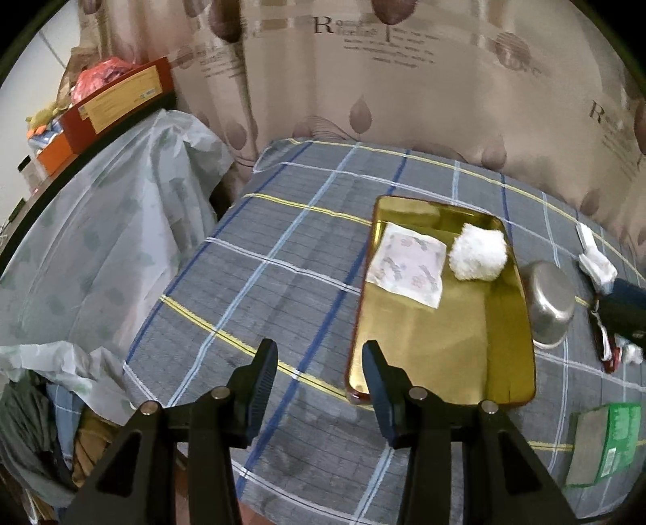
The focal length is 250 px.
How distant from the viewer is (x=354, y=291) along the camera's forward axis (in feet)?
0.889

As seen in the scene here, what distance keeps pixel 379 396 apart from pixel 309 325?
170mm

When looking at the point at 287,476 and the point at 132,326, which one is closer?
the point at 287,476

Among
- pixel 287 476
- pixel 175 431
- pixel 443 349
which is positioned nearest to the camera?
pixel 175 431

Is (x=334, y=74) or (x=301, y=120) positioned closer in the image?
(x=334, y=74)

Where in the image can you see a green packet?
[606,444]

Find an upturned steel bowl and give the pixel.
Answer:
[549,303]

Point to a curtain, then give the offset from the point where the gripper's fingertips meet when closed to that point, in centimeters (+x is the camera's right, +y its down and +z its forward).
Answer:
(404,81), offset (15.8, -39.5, 19.7)

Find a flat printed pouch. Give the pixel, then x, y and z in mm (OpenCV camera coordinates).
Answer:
(408,265), at (101, -15, 266)

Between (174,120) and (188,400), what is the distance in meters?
0.734

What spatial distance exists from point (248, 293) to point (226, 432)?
224 millimetres

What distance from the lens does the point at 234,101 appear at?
394 millimetres

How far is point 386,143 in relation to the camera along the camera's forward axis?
0.461 meters

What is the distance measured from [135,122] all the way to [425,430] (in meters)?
0.791

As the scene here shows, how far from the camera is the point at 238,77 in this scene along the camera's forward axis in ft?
1.143

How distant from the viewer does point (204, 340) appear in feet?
0.808

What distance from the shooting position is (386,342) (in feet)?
0.760

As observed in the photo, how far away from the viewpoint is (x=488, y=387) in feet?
0.620

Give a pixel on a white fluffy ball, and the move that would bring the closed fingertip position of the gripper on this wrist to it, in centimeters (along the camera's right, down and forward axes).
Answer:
(479,253), offset (17.8, -6.3, 10.2)

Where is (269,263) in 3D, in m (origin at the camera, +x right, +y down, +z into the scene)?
(-0.061, -0.018, 0.303)

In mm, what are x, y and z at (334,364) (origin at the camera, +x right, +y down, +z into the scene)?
(15, 82, 225)

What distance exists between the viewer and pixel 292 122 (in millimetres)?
486

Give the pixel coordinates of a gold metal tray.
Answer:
(440, 347)
